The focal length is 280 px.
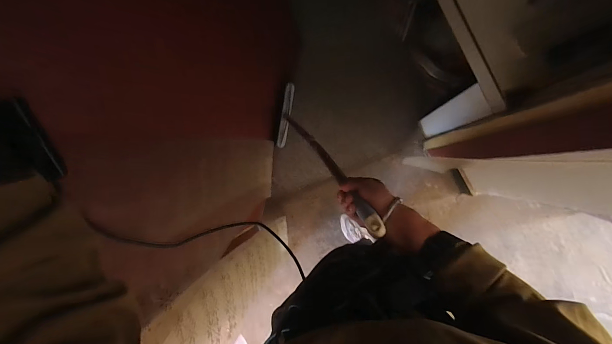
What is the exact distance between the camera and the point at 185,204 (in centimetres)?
56.8

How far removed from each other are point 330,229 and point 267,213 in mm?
321

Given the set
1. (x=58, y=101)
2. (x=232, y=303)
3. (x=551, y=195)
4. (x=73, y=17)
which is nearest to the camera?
(x=58, y=101)

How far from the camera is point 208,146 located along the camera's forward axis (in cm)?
66.7

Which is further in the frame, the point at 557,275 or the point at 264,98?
the point at 557,275

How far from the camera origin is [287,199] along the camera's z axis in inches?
53.59

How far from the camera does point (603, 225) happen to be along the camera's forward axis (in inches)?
43.98

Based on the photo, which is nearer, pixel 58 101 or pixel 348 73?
pixel 58 101

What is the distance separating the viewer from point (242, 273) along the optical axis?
29.76 inches

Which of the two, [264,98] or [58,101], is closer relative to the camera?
[58,101]

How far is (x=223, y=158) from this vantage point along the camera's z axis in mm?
747

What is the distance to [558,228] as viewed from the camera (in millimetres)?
1153

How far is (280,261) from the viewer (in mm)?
1202

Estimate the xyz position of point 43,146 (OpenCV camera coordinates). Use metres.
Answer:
(-0.217, -0.021, 0.228)

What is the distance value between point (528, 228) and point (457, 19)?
102.1 centimetres

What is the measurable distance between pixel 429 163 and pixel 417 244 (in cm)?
95.0

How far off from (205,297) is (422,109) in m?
1.069

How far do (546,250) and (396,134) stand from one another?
800 millimetres

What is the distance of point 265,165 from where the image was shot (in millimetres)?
1108

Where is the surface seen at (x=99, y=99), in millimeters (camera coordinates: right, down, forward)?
(-305, -108, 408)

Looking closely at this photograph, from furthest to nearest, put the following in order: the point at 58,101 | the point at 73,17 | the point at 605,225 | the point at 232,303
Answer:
the point at 605,225 → the point at 232,303 → the point at 73,17 → the point at 58,101

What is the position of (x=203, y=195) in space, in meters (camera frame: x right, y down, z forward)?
(-0.238, 0.054, 0.641)

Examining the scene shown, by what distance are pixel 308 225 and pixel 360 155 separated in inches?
16.43
